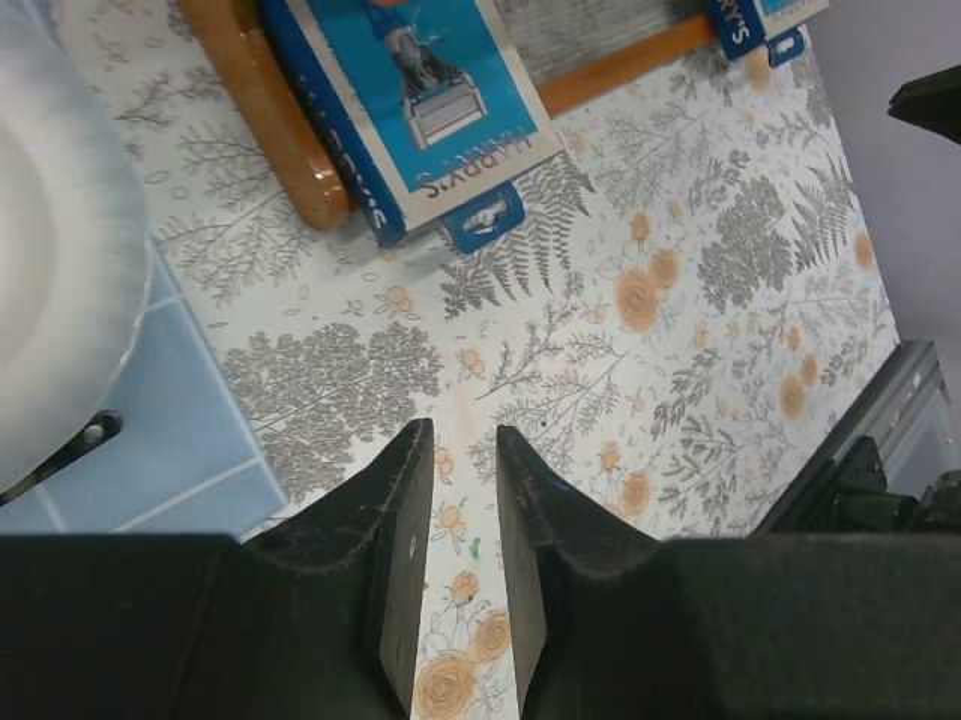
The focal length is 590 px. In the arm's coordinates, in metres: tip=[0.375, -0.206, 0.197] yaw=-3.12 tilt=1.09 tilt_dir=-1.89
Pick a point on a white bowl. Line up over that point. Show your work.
White bowl: pixel (75, 261)
Going straight down, the gripper lands at: (279, 432)
Error right in the picture ~ -0.091 m
Error up in the picture ~ 0.064 m
Picture right, in the arm's axes = (cos(yaw), sin(yaw)) = (cos(-3.12), sin(-3.12)) = (-1.000, -0.022)
Picture up, in the arm's axes = (-sin(yaw), cos(yaw)) = (0.022, -1.000)
Move = error right * picture right + error up * picture up = -0.091 * (-1.000, -0.022) + 0.064 * (0.022, -1.000) = (0.092, -0.062) m
Goal = tip + move = (0.375, -0.206) + (0.092, -0.062) = (0.467, -0.268) m
Distance to move = sqrt(0.092**2 + (-0.062)**2) = 0.111 m
Lined up to begin with (within 0.02 m)? 0.111 >= 0.02, so no
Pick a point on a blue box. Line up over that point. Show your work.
Blue box: pixel (418, 96)
Going straight down, the gripper lands at: (279, 432)
Error right in the picture ~ 0.040 m
Error up in the picture ~ 0.159 m
Picture right, in the arm's axes = (cos(yaw), sin(yaw)) = (cos(-3.12), sin(-3.12)) = (-1.000, -0.022)
Picture up, in the arm's axes = (-sin(yaw), cos(yaw)) = (0.022, -1.000)
Move = error right * picture right + error up * picture up = 0.040 * (-1.000, -0.022) + 0.159 * (0.022, -1.000) = (-0.037, -0.160) m
Goal = tip + move = (0.375, -0.206) + (-0.037, -0.160) = (0.338, -0.366) m
Distance to move = sqrt((-0.037)**2 + (-0.160)**2) = 0.164 m
Lined up to begin with (within 0.02 m)? 0.164 >= 0.02, so no
